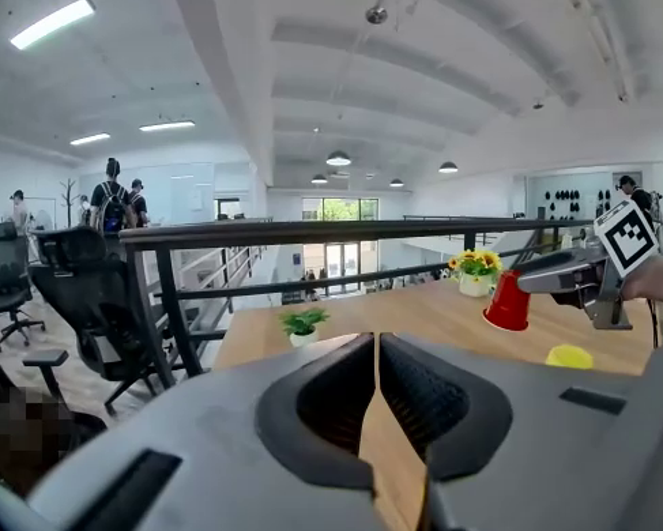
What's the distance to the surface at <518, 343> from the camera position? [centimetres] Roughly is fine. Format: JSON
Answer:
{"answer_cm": 34}
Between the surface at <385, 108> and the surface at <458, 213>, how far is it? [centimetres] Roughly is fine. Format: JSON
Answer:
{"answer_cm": 367}
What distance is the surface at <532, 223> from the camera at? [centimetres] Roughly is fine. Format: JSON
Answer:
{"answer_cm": 109}
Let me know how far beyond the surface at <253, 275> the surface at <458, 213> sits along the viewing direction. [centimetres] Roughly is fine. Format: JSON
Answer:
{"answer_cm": 182}
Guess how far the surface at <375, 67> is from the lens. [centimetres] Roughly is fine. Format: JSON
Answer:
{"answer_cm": 254}
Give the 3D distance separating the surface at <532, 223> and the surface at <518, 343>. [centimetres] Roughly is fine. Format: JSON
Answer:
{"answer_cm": 142}
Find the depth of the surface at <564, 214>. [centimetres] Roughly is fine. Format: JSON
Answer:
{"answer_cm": 321}
